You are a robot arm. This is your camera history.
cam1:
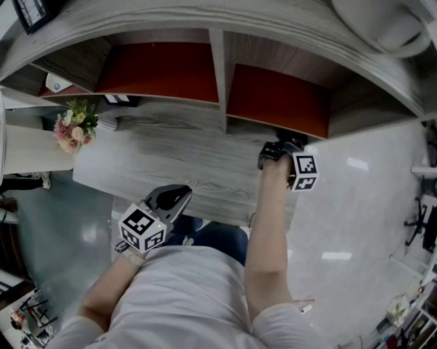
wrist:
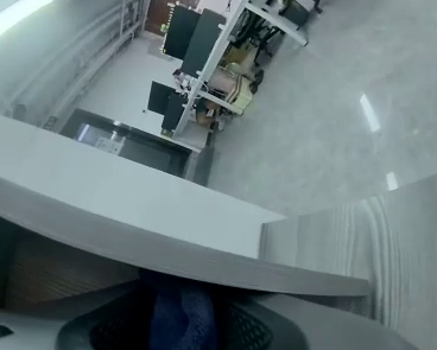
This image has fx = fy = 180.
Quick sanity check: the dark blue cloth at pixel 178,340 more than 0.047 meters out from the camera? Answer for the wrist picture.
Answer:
Yes.
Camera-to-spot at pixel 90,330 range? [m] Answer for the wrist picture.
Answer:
0.039 meters.
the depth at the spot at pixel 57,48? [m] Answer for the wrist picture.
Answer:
1.587 meters.
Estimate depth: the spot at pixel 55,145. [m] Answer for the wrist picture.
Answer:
0.151 meters.
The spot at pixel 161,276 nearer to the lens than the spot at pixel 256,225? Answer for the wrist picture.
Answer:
Yes.
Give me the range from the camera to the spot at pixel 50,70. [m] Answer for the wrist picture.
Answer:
1.647 meters.
